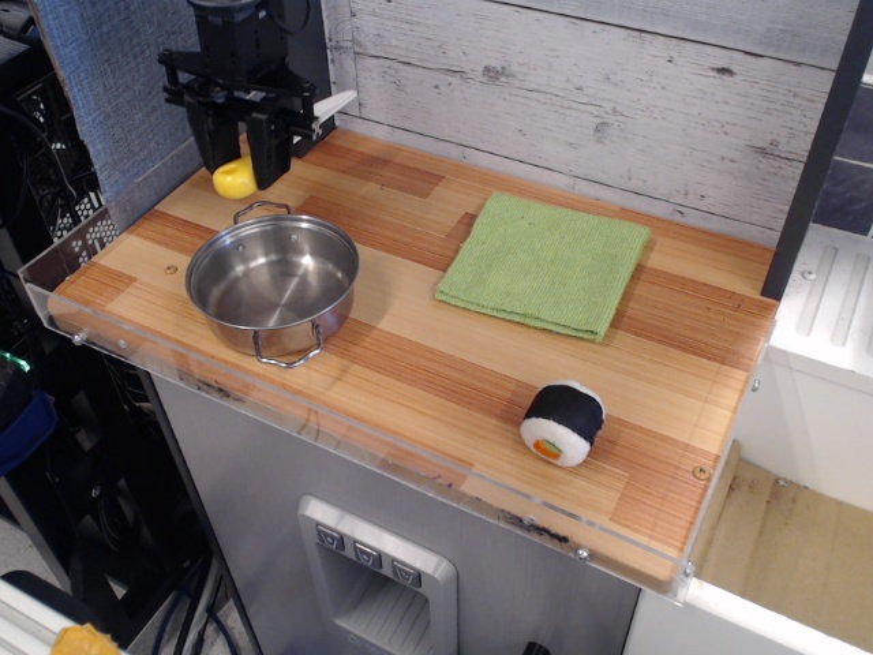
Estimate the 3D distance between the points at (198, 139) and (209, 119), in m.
0.02
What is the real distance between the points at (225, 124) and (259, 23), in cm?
7.3
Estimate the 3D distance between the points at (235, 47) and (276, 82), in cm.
2.9
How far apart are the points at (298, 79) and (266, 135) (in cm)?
3.6
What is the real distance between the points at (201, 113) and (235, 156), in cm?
4.6
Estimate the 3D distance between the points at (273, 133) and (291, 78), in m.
0.03
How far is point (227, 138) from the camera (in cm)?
50.5
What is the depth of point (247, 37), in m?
0.44
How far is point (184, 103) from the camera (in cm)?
47.8
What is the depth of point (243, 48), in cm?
44.4
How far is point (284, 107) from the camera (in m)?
0.47
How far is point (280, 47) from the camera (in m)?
0.47
